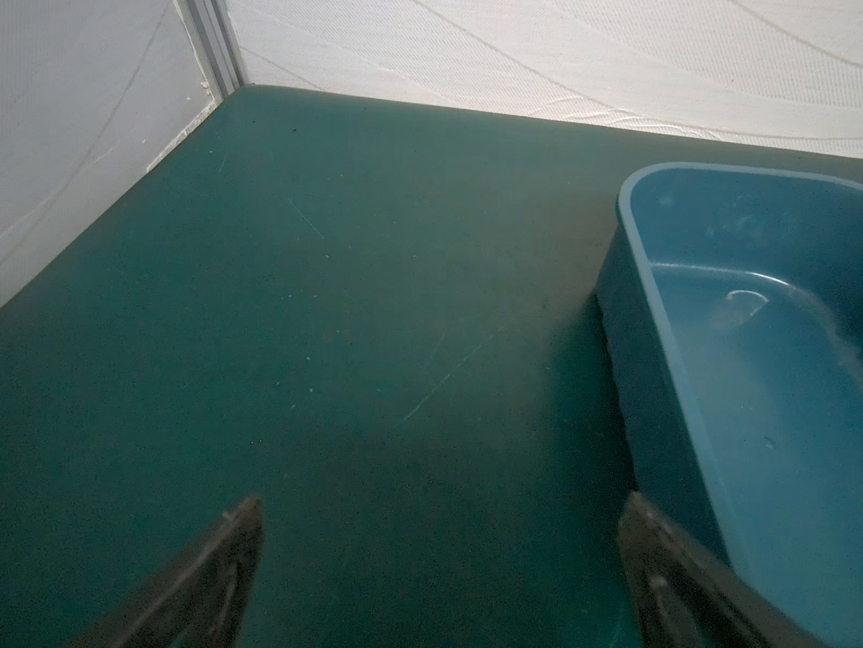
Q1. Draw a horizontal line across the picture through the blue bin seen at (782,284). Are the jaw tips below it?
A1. yes

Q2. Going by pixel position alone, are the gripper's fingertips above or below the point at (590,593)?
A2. above

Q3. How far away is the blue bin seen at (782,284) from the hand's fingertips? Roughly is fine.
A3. ~0.26 meters

